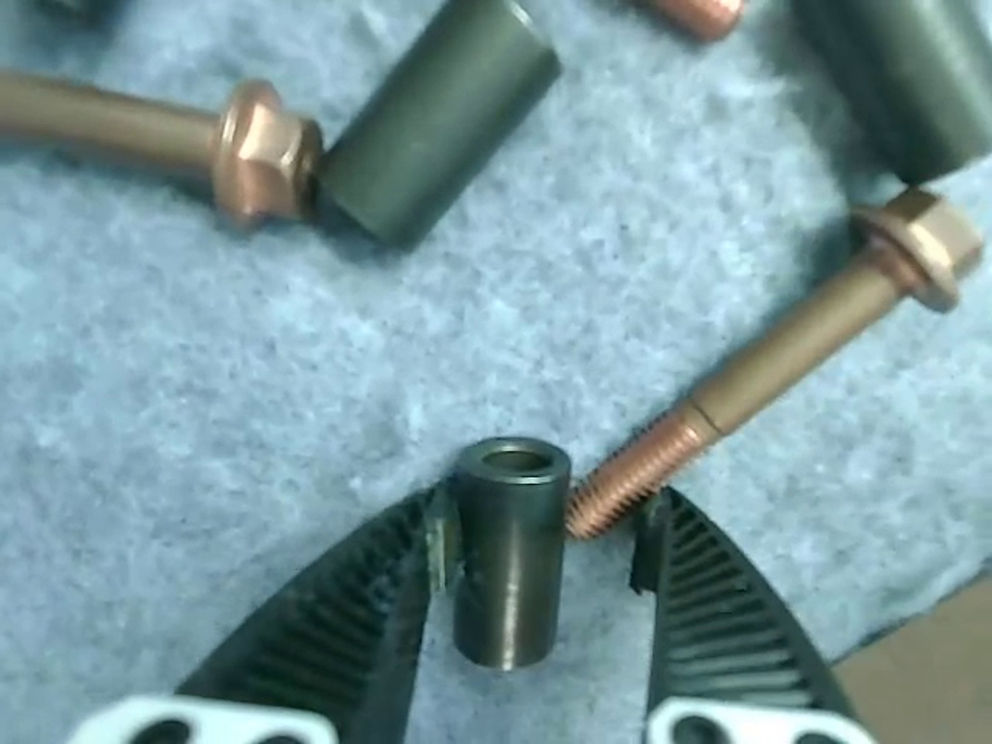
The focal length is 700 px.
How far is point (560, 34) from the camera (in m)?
0.103
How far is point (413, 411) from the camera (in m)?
0.115
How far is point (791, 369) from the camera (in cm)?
11.0
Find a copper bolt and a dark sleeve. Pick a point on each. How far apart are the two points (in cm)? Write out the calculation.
Copper bolt: pixel (791, 349), depth ~ 10.9 cm
Dark sleeve: pixel (510, 560), depth ~ 10.7 cm
Offset across the image ~ 5.4 cm
Depth offset = 10.9 - 10.7 = 0.2 cm
Total distance = sqrt(offset across the image**2 + depth offset**2) = sqrt(5.4**2 + 0.2**2) = 5.4 cm
